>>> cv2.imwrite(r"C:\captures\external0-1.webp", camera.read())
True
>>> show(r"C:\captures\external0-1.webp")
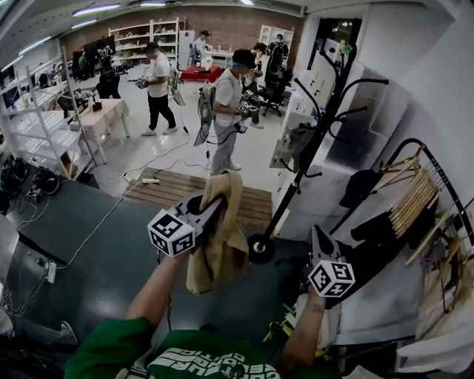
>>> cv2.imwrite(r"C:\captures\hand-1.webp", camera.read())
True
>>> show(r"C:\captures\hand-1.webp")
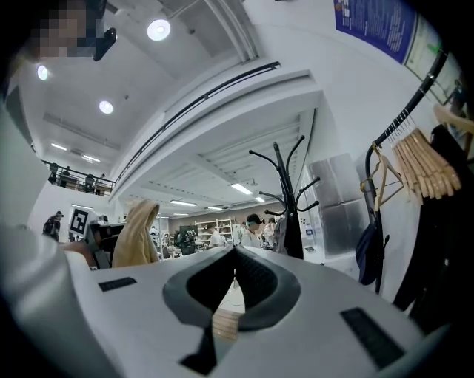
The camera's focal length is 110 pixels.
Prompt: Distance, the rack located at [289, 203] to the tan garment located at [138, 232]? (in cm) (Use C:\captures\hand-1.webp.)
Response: 55.6 centimetres

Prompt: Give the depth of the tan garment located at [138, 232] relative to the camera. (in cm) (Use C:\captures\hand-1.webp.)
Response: 18.0 centimetres

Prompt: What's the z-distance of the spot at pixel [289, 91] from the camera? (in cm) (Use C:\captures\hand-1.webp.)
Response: 82.4 centimetres

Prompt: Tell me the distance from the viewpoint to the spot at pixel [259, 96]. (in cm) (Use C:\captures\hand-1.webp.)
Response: 96.1 centimetres

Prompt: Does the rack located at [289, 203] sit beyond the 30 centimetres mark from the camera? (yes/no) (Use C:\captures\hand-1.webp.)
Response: Yes

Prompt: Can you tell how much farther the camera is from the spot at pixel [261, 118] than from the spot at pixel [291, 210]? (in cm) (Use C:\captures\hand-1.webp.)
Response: 56.9 centimetres

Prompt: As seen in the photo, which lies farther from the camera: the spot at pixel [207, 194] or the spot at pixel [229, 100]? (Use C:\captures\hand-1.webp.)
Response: The spot at pixel [207, 194]

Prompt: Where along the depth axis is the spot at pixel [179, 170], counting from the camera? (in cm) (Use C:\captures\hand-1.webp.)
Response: 245.8 centimetres

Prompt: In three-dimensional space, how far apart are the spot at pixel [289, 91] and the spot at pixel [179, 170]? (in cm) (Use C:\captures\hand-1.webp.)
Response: 253.8 centimetres

